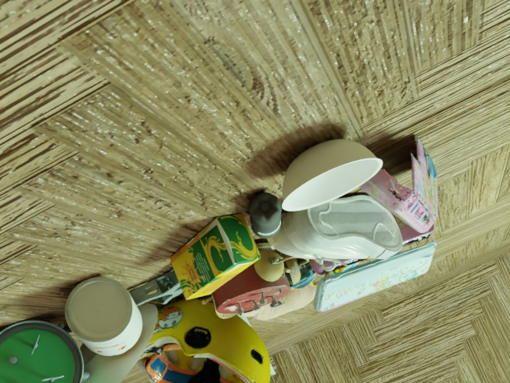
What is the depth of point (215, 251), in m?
0.834
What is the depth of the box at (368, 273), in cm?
106.2
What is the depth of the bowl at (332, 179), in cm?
71.9
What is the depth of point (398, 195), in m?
0.825
